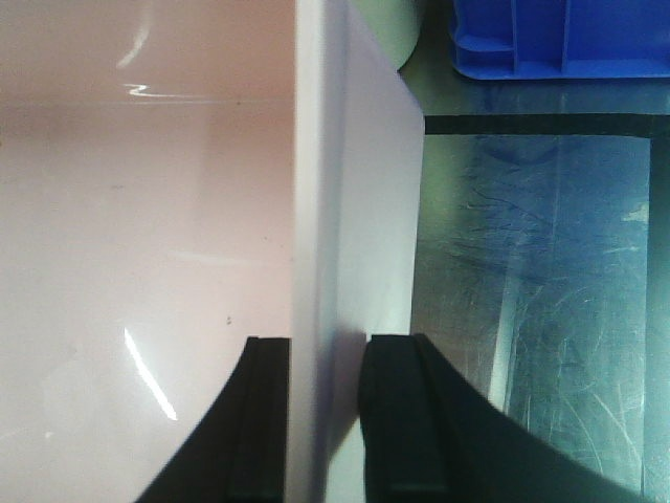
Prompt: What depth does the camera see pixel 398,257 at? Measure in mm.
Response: 157 millimeters

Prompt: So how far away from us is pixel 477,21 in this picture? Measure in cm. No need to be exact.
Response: 34 centimeters

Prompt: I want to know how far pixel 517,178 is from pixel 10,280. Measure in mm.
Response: 285 millimeters

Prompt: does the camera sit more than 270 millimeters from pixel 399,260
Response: no

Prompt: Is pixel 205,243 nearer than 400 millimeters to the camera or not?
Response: yes

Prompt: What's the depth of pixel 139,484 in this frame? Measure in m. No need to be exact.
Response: 0.21 meters

